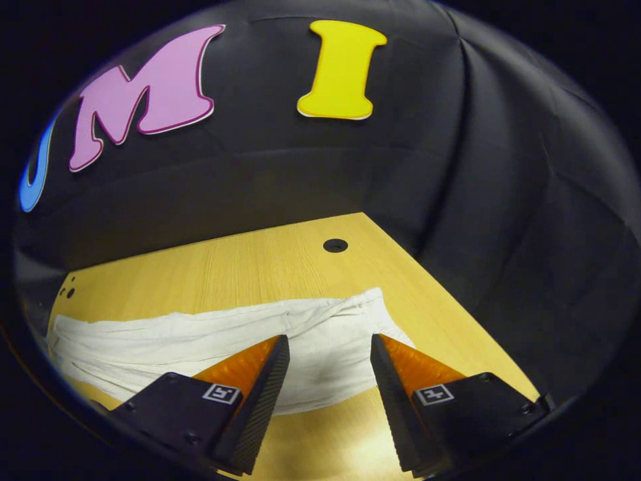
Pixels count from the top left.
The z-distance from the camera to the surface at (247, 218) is 19.1 in.
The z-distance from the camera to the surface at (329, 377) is 8.0 in.
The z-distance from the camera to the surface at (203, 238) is 18.4 in.
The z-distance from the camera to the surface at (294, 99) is 12.8 in.
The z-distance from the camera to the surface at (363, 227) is 21.7 in.
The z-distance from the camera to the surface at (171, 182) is 13.5 in.
